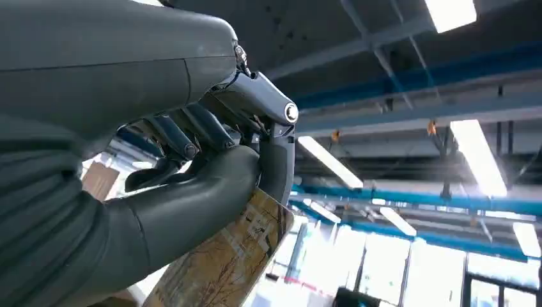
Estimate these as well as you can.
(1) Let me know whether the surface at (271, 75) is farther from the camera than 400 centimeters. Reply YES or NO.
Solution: NO
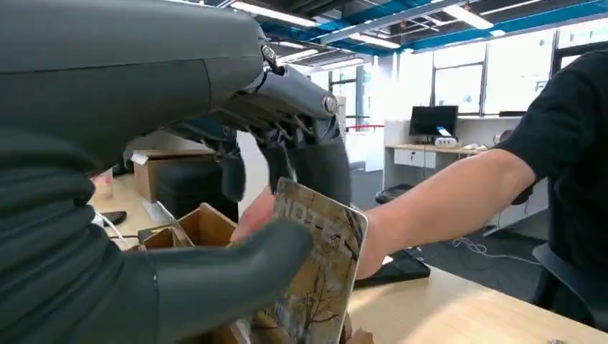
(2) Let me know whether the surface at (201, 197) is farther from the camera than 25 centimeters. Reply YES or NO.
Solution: YES
